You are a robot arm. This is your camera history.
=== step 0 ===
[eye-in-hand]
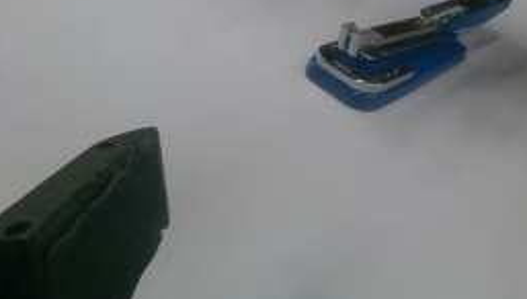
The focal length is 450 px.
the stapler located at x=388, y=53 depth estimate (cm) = 27.2
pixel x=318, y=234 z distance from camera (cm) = 19.0
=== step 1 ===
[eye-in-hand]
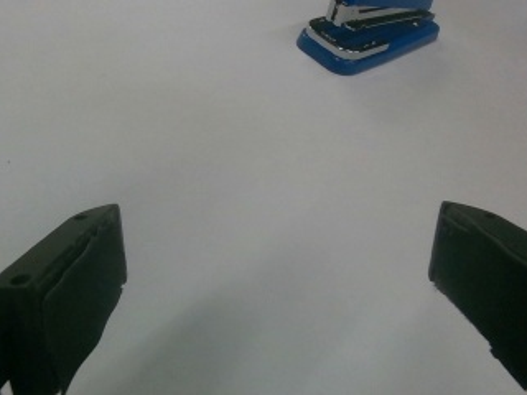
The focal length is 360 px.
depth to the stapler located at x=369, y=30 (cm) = 27.9
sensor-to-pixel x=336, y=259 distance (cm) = 16.8
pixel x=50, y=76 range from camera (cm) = 21.4
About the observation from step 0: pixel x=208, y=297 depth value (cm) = 16.6
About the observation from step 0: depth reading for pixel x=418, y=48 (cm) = 29.4
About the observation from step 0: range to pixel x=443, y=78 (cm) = 30.2
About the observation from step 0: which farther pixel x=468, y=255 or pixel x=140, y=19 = pixel x=140, y=19
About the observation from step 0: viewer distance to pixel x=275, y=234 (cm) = 18.9
